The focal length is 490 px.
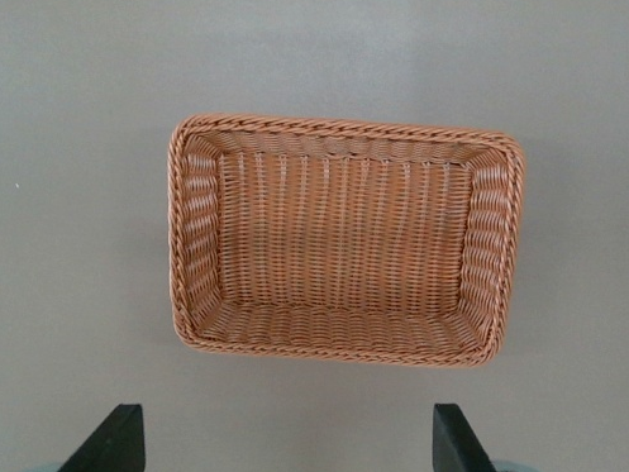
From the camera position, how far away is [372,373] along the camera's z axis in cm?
57.9

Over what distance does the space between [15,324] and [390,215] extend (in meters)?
0.46

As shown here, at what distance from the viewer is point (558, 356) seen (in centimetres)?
56.7

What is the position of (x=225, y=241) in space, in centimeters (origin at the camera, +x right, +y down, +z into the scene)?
(-9.8, 0.5, 54.5)

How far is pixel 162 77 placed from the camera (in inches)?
20.38

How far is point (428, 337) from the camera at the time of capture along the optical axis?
529 millimetres

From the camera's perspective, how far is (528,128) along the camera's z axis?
0.52 metres

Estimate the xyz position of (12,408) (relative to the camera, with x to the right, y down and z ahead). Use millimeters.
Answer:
(-373, 212, 607)

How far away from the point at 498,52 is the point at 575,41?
7.9 centimetres

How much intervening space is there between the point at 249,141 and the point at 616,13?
0.40 meters

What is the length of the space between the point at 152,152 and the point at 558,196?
0.45 metres

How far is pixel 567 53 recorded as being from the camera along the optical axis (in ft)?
1.63

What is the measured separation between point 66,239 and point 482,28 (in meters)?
0.51

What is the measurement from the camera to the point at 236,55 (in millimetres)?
510

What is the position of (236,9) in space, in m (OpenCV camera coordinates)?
(-0.081, -0.233, 0.501)

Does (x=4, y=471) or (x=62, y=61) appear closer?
(x=62, y=61)

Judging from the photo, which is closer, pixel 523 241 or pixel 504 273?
pixel 504 273

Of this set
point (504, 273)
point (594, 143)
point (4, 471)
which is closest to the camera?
point (504, 273)

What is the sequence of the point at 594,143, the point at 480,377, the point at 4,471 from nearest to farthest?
1. the point at 594,143
2. the point at 480,377
3. the point at 4,471

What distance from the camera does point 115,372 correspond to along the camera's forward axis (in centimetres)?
59.1

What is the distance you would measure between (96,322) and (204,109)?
27.9 centimetres

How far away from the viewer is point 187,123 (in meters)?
0.46

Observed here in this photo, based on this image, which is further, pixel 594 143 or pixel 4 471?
pixel 4 471
